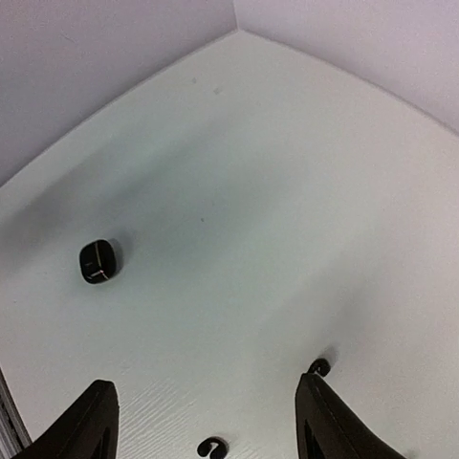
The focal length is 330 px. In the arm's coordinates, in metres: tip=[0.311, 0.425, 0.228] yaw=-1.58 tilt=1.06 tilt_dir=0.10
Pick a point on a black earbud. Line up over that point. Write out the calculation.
Black earbud: at (215, 447)
Where the gripper would land: (250, 414)
Gap right in the picture ≈ -0.035 m
Gap up in the picture ≈ -0.031 m
Picture right, in the arm's axes = (cos(yaw), sin(yaw)) = (cos(-1.58), sin(-1.58)) = (-0.009, -1.000)
Picture up, in the arm's axes = (-sin(yaw), cos(yaw)) = (1.000, -0.009)
Move = gap right × picture right + gap up × picture up = -0.035 × (-0.009, -1.000) + (-0.031) × (1.000, -0.009) = (-0.031, 0.035) m
New position = tip + move = (0.311, 0.425) + (-0.031, 0.035) = (0.280, 0.460) m
Distance to move = √((-0.031)² + 0.035²) = 0.047 m
Lined up before moving (within 0.02 m)? 0.047 ≥ 0.02, so no
